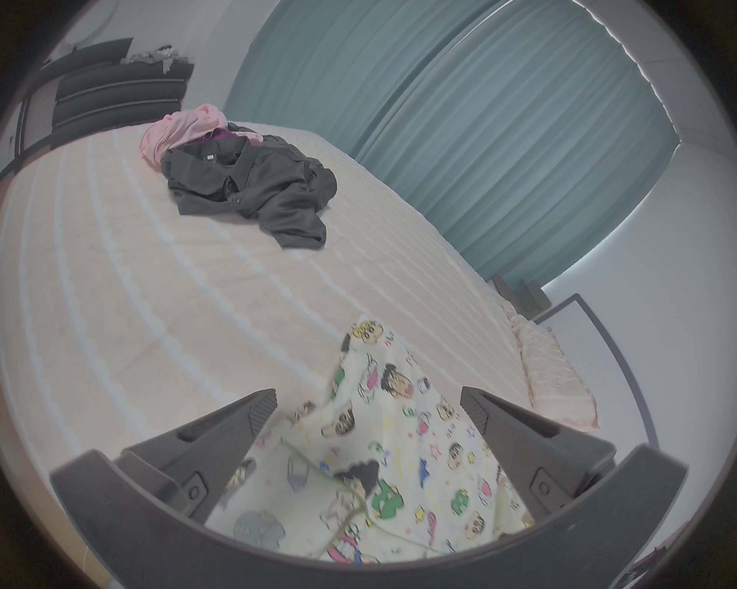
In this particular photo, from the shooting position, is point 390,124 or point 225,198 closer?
point 225,198

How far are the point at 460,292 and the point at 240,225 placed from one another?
0.701 metres

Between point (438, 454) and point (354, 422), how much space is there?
157 mm

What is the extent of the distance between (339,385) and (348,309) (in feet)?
0.472

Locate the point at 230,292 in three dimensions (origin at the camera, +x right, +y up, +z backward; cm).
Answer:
(-17.0, 0.4, -21.5)

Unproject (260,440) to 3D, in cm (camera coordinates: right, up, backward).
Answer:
(-10.1, -13.7, -14.7)

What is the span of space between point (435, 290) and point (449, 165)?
3.450 ft

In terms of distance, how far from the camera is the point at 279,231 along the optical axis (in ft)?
1.002

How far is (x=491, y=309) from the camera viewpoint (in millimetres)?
832

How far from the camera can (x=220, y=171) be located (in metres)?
0.224

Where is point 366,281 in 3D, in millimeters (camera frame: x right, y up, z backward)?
(-3, 27, -390)

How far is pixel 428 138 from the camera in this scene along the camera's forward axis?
104.5cm

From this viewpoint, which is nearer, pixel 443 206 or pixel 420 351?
pixel 420 351

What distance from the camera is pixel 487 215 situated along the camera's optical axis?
1.194m

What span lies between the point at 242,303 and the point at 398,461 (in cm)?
27.2

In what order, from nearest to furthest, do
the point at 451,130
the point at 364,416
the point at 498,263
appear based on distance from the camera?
1. the point at 364,416
2. the point at 451,130
3. the point at 498,263

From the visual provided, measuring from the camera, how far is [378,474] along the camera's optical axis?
7.11 inches

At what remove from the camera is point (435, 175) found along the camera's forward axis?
46.03 inches

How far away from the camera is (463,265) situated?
1.009 m

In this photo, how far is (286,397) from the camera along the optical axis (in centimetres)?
18.9

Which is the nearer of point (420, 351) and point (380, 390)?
point (380, 390)

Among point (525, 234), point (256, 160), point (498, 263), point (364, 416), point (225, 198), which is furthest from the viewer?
point (498, 263)

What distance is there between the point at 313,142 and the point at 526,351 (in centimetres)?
143.6
